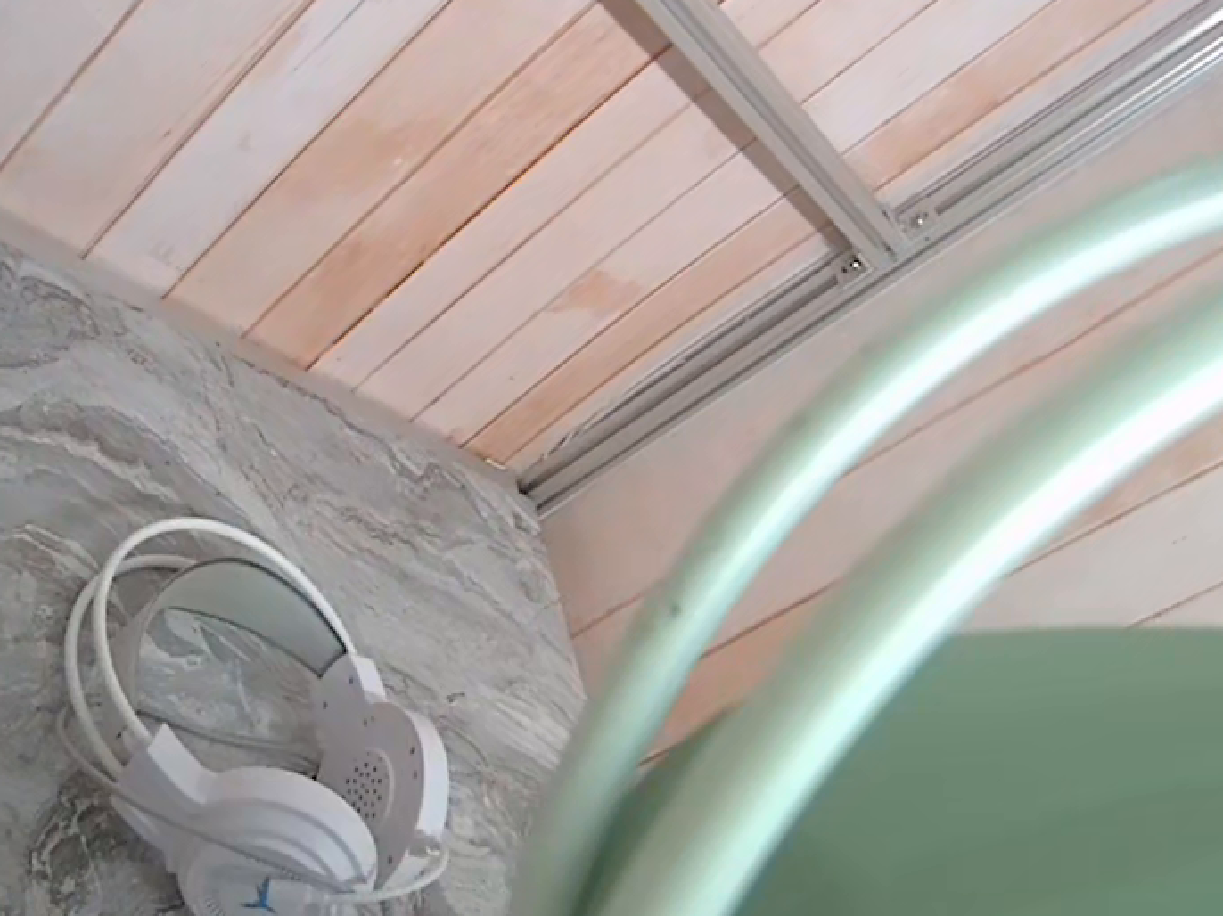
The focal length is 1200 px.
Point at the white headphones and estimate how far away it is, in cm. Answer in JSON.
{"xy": [291, 849], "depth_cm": 54.5}
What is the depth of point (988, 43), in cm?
86.2
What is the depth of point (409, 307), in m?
0.93
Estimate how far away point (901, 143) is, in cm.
92.0
